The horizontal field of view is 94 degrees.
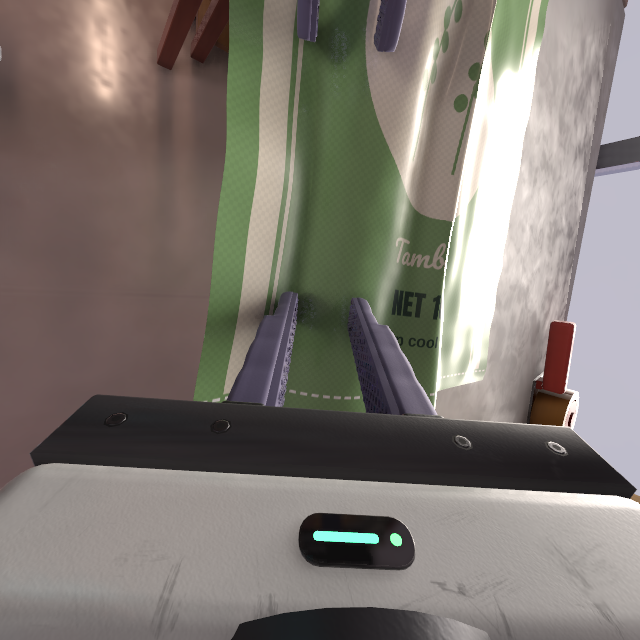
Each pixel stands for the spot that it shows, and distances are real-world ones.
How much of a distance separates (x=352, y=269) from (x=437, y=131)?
139 millimetres

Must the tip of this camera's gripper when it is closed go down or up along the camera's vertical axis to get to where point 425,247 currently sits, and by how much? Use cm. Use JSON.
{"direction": "up", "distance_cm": 5.5}

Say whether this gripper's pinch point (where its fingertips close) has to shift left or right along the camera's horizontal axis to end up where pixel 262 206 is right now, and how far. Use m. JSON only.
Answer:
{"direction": "left", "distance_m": 0.037}

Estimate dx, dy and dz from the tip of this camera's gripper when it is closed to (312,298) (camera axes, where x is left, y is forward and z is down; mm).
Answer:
(8, 7, -9)

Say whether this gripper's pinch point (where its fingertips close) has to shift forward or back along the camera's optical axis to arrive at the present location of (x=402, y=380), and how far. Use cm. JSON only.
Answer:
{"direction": "back", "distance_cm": 9.4}

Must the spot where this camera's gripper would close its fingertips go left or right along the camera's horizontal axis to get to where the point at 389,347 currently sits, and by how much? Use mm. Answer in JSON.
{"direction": "right", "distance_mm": 30}

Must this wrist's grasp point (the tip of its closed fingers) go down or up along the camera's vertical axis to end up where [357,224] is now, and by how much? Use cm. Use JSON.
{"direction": "up", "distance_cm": 6.2}

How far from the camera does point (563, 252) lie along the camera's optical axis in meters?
0.55

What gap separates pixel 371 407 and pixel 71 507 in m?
0.10

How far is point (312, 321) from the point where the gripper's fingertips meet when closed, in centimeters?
1.4

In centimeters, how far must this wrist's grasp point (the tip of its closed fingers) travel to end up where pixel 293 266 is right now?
3.8

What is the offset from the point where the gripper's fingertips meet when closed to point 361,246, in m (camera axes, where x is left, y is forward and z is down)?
(-0.028, 0.006, -0.047)

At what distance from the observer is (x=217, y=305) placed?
17.0 cm

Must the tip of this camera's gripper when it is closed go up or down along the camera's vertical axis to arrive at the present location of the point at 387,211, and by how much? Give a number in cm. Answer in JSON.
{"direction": "up", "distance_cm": 7.4}

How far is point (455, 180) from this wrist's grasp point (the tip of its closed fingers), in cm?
15.7

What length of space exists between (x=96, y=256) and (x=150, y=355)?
0.964 feet

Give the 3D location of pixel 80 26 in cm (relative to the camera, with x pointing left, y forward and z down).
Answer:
(53.9, 66.4, -66.1)

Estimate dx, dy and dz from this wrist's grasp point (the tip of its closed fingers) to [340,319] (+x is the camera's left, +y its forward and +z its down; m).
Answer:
(-0.013, 0.010, 0.006)

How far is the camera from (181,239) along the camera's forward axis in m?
0.86

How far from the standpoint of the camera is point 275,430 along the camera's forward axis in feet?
0.23
